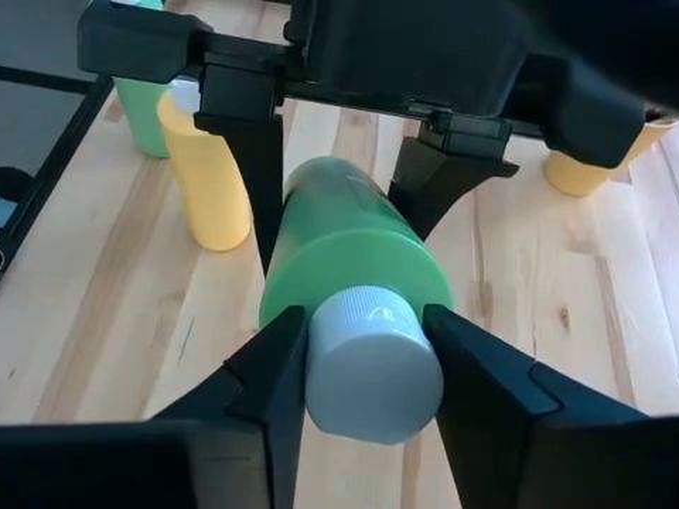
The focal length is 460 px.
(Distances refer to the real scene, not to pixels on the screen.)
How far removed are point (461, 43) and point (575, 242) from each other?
37.8cm

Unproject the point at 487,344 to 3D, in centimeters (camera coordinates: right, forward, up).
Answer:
(2.7, 8.3, -1.6)

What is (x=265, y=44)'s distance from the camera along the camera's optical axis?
158mm

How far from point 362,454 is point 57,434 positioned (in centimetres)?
30.5

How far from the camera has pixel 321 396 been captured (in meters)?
0.089

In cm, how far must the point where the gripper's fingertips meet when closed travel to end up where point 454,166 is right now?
8.0

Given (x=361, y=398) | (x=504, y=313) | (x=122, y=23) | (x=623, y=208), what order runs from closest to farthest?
1. (x=361, y=398)
2. (x=122, y=23)
3. (x=504, y=313)
4. (x=623, y=208)

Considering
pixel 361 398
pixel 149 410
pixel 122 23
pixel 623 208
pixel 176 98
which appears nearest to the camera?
pixel 361 398

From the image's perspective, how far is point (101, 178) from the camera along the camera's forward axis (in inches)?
15.79

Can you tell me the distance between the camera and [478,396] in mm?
76

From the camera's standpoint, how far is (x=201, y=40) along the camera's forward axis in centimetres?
14.2

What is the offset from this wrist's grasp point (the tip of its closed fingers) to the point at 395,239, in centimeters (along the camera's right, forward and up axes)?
(0.5, 0.0, 2.1)

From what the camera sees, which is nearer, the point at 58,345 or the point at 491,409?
the point at 491,409

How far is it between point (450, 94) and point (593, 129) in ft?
0.269

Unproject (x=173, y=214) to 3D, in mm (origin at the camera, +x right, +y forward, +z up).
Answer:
(-142, 390, 34)

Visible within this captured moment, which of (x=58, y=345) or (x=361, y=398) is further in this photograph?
(x=58, y=345)

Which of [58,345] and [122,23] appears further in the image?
[58,345]

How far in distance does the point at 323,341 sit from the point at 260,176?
0.292 ft

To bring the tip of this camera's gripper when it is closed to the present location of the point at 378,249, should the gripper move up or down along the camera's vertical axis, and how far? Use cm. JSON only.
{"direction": "up", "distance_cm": 1.9}

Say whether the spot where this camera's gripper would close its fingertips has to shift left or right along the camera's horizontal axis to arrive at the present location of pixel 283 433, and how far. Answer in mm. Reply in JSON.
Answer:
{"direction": "left", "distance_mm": 17}

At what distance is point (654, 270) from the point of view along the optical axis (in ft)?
1.363

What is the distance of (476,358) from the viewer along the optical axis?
77mm

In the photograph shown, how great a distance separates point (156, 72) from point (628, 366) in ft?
1.283

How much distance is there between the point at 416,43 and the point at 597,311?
36.6cm

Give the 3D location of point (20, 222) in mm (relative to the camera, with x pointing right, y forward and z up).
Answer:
(-261, 369, 26)

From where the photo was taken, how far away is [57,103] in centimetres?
148.8

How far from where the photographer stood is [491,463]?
72 mm
